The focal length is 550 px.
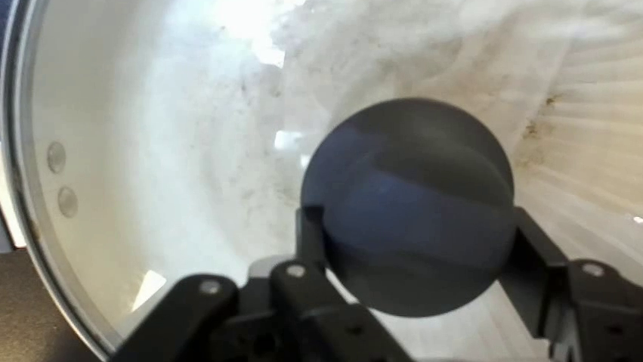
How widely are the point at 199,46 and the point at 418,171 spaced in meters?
0.126

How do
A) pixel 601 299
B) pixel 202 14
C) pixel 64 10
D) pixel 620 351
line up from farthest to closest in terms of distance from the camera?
pixel 202 14, pixel 64 10, pixel 601 299, pixel 620 351

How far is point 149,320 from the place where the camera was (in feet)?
0.344

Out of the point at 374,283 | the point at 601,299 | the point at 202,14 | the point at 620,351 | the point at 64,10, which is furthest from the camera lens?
the point at 202,14

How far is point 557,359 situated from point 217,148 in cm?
17.2

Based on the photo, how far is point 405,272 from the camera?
15.4cm

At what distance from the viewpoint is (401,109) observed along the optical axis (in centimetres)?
16.7

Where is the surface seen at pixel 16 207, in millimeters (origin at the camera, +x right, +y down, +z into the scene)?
(-108, 9, 194)

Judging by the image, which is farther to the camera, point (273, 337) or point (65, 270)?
point (65, 270)

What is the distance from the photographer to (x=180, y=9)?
222mm

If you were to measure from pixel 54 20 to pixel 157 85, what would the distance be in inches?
1.96

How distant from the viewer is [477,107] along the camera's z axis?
0.247 meters

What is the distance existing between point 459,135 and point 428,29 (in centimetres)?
9.6

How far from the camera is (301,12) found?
0.238m

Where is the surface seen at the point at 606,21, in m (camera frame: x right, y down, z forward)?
(0.112, -0.063, 0.221)

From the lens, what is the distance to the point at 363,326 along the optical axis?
0.097m

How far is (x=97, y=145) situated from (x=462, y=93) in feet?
0.512

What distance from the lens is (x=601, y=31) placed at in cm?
22.4

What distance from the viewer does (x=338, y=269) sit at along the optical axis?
6.21 inches

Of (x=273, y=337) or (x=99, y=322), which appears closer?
(x=273, y=337)

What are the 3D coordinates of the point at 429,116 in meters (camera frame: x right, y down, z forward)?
(0.032, -0.019, 0.164)

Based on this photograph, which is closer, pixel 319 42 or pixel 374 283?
pixel 374 283

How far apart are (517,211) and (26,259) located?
9.99 inches
